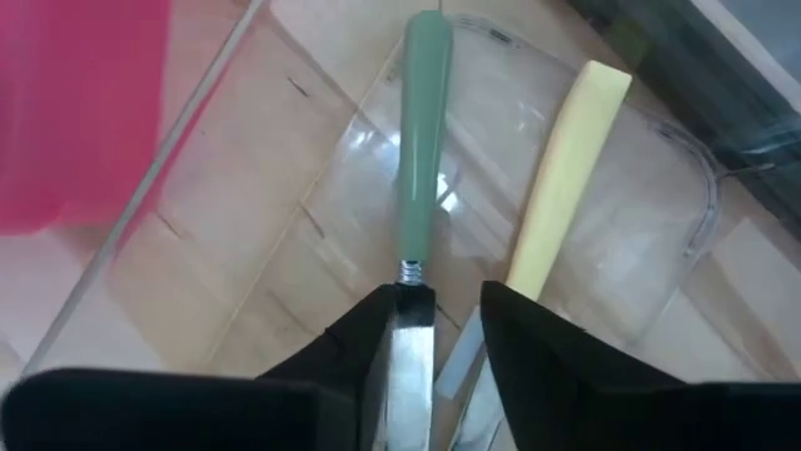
How much left-right adjustment before the fingers are lined up with the yellow-handled knife at (x=570, y=169)? No need to be exact. Don't use digits.
Five centimetres right.
pointing line of jaws within 5 centimetres of the green-handled knife at (x=419, y=150)
Yes.
What's the approach distance from the fingertips to the yellow-handled knife at (x=570, y=169)? No need to be exact. Don't use digits.
Six centimetres.
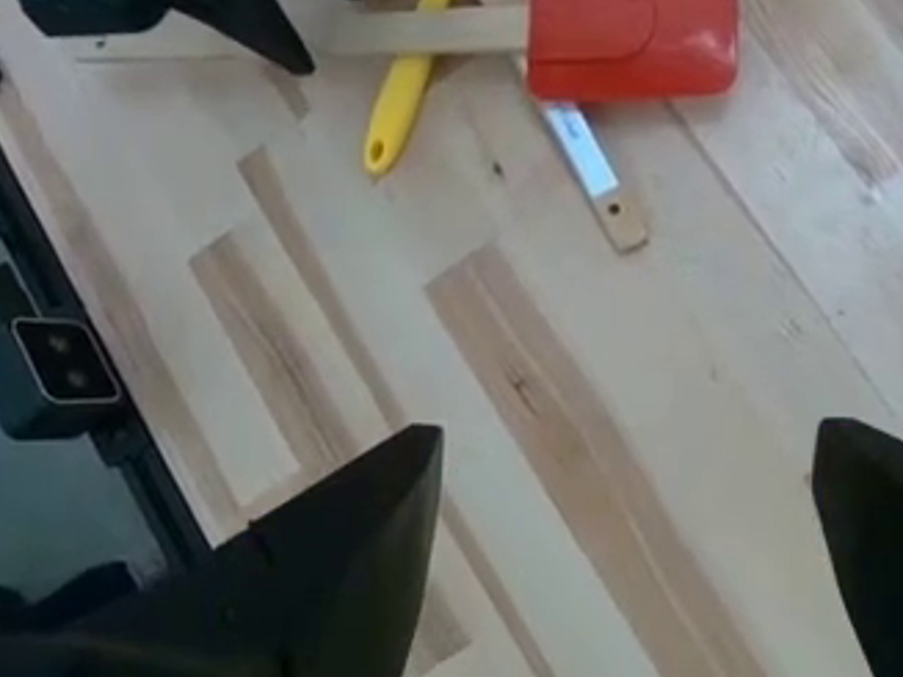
How much left-right adjustment before the fingers are lined up with the yellow spoon at (x=401, y=75)? No need to be exact. Don't use digits.
Seven centimetres left.
pointing line of jaws within 2 centimetres of the red spatula at (x=630, y=20)
No.
What's the approach distance from the fingertips to the yellow spoon at (x=401, y=75)? No need to be exact. Don't use digits.
Thirty centimetres.
